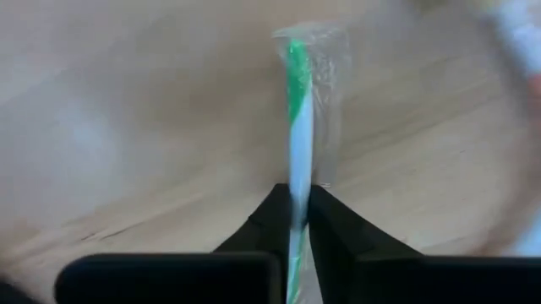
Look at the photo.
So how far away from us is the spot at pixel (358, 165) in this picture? 10.1 centimeters
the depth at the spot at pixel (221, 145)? 9.3 centimeters
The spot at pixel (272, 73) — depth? 8.3 centimeters
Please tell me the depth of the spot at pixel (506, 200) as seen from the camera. 11.4 centimeters
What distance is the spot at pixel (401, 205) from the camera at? 11.2 centimeters
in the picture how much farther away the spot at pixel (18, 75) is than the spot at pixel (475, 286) 4.2 centimeters
